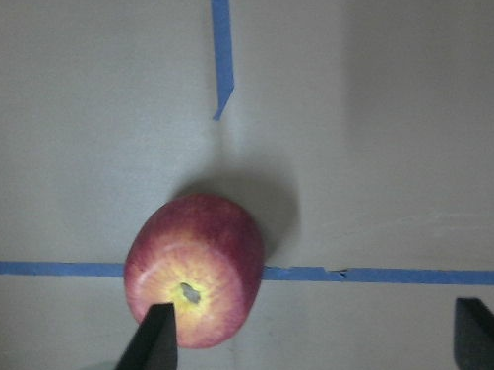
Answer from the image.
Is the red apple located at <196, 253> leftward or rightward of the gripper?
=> left
